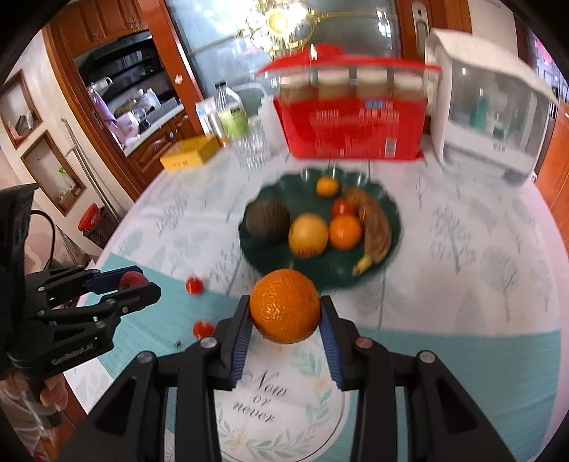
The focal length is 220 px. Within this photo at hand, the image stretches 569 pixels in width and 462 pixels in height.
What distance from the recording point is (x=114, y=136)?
89.1 centimetres

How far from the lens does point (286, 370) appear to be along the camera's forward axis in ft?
0.73

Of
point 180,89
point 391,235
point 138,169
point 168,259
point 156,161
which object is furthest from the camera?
point 156,161

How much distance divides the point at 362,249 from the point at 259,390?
0.22 metres

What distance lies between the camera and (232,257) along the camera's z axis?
335 millimetres

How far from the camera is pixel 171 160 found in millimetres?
561

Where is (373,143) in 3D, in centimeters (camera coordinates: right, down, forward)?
(17.0, -19.7, 36.5)

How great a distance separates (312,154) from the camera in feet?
1.39

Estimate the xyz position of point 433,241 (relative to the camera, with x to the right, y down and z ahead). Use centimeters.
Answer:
(22.1, -0.5, 26.9)

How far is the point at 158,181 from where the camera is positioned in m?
0.58

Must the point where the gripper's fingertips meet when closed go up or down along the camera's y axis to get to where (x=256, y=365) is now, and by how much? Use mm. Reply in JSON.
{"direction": "down", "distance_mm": 109}

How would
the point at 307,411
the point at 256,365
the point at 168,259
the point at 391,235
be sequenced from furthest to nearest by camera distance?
the point at 168,259 → the point at 391,235 → the point at 256,365 → the point at 307,411

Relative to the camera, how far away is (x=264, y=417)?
190 millimetres

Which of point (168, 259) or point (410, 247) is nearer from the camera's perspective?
point (410, 247)

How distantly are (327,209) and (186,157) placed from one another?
0.45 m

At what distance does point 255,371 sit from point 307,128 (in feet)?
1.33

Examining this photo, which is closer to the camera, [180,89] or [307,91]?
[307,91]

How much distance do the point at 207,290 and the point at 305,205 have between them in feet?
0.68

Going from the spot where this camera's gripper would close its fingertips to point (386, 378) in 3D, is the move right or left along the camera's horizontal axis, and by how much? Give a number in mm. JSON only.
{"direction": "right", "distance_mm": 32}

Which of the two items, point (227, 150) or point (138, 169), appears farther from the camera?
point (138, 169)

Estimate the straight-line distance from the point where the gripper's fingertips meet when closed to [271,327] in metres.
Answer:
0.03

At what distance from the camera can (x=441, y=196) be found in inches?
12.29

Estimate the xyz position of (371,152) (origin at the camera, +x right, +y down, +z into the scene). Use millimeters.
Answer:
(173, -185, 386)

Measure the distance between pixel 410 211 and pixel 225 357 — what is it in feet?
1.12

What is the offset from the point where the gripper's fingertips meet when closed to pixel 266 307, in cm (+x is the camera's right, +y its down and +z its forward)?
(-1.0, -0.5, -2.5)

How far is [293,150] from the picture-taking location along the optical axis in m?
0.44

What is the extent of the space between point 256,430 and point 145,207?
57.7cm
